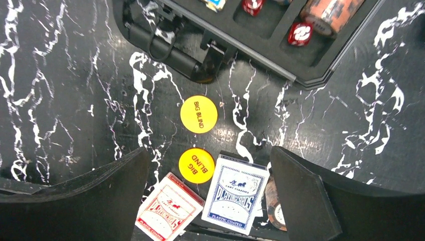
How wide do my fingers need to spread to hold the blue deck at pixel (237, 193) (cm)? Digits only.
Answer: 6.6
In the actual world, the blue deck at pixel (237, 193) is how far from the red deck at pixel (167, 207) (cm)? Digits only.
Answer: 9.7
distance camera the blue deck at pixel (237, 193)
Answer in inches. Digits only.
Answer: 10.8
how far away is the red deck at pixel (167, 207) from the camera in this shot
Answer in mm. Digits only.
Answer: 293
